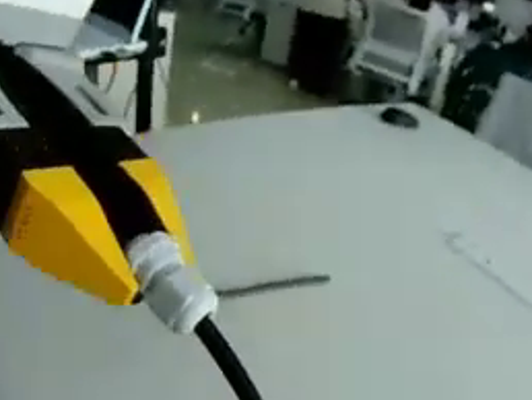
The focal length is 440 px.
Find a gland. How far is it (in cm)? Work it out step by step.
Location: (172, 291)
Endpoints: (141, 303), (189, 266)
Size in pixels = √((189 - 141)² + (303 - 266)²) = 61 px
True size ≈ 1.8 cm
Depth = focal length × true size / size in pixels = 440 × 1.8 / 61 = 13.0 cm
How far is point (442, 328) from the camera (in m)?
0.43
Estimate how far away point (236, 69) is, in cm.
381.1
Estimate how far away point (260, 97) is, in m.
3.28
